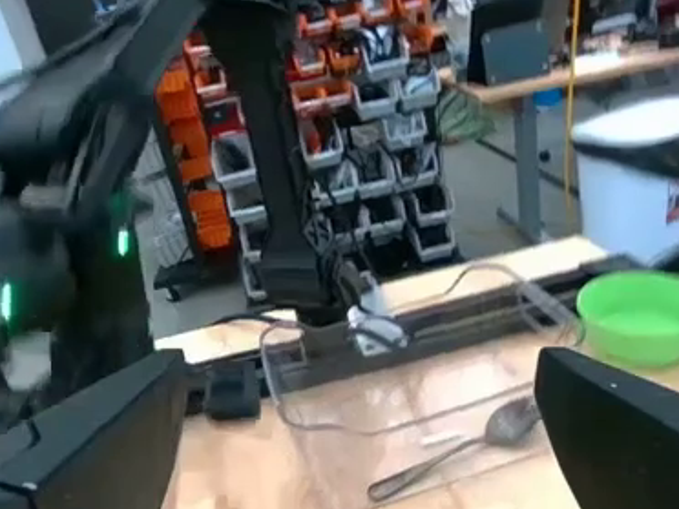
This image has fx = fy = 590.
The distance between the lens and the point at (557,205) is 280.4 cm.
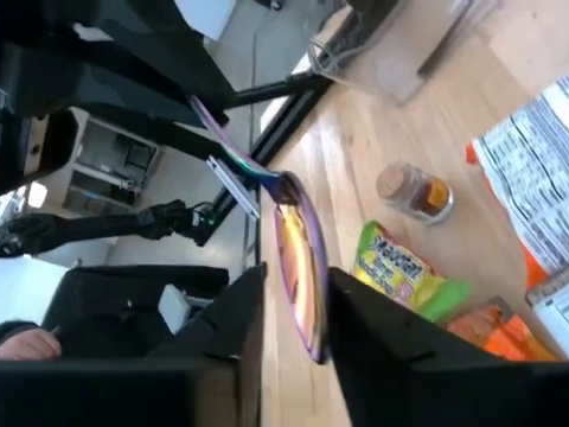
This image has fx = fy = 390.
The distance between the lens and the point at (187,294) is 133.4 cm.
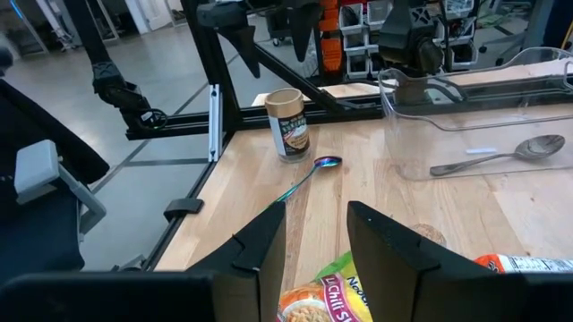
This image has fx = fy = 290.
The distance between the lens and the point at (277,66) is 52.7 cm.
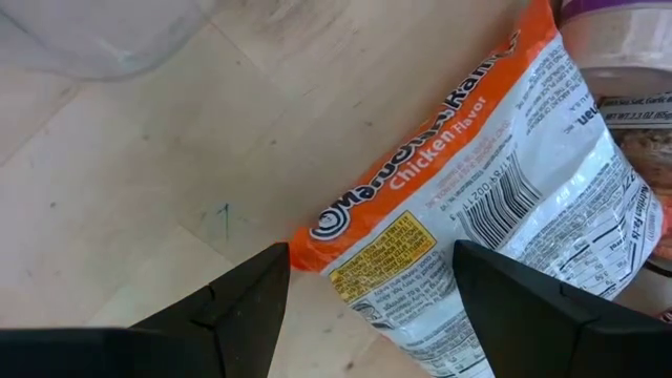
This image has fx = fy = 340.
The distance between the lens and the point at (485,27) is 13.7 cm.
